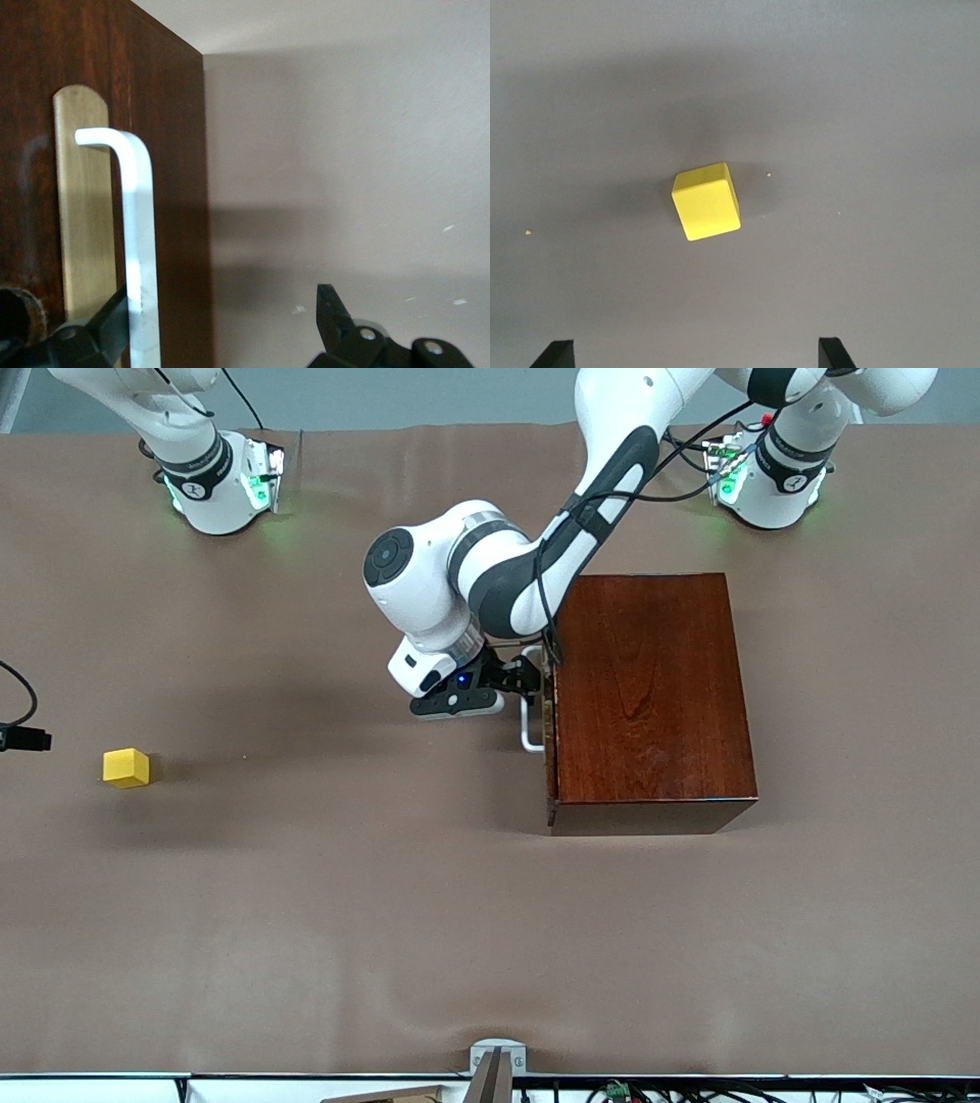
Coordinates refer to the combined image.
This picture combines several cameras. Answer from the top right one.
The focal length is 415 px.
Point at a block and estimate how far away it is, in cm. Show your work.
Pixel: (708, 203)
Edge pixels: (697, 167), (714, 235)
Size in pixels = √((714 - 697)² + (235 - 167)²) = 70 px
True size ≈ 6.5 cm
Distance from the camera = focal length × true size / size in pixels = 415 × 6.5 / 70 = 38.5 cm
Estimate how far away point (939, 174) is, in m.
0.393
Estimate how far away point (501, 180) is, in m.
0.398
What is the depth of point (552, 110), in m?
0.372
